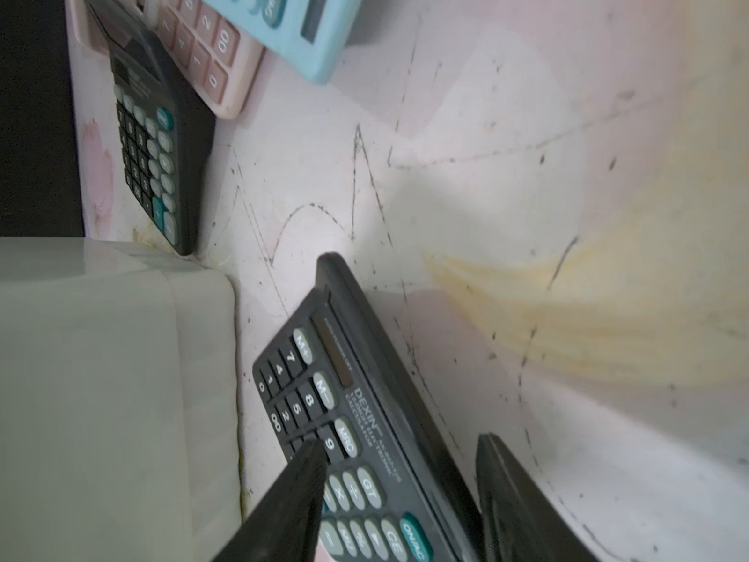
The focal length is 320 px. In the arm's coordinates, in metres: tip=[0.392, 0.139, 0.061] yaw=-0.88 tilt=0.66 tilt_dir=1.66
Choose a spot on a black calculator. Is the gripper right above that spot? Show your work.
Black calculator: at (337, 391)
Spot straight below the gripper: (407, 446)
Offset right in the image ≈ -0.032 m
Offset up in the image ≈ 0.007 m
Image right, in the arm's axes = (cos(yaw), sin(yaw)) = (cos(-0.88), sin(-0.88)) = (0.637, -0.771)
Image up, in the arm's axes = (-sin(yaw), cos(yaw)) = (0.771, 0.637)
Move = offset right * image right + offset up * image up = -0.032 * (0.637, -0.771) + 0.007 * (0.771, 0.637) = (-0.015, 0.029) m
New position = tip + move = (0.392, 0.139) + (-0.015, 0.029) = (0.377, 0.168) m
Distance to move = sqrt((-0.015)^2 + 0.029^2) = 0.033 m
Lined up (within 0.02 m)? 0.033 >= 0.02, so no
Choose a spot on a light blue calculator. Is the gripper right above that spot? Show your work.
Light blue calculator: at (303, 30)
Spot straight below the gripper: (407, 446)
Offset right in the image ≈ -0.053 m
Offset up in the image ≈ 0.135 m
Image right, in the arm's axes = (cos(yaw), sin(yaw)) = (cos(-0.88), sin(-0.88)) = (0.637, -0.771)
Image up, in the arm's axes = (-sin(yaw), cos(yaw)) = (0.771, 0.637)
Move = offset right * image right + offset up * image up = -0.053 * (0.637, -0.771) + 0.135 * (0.771, 0.637) = (0.070, 0.127) m
New position = tip + move = (0.392, 0.139) + (0.070, 0.127) = (0.462, 0.266) m
Distance to move = sqrt(0.070^2 + 0.127^2) = 0.145 m
Lined up (within 0.02 m)? 0.145 >= 0.02, so no
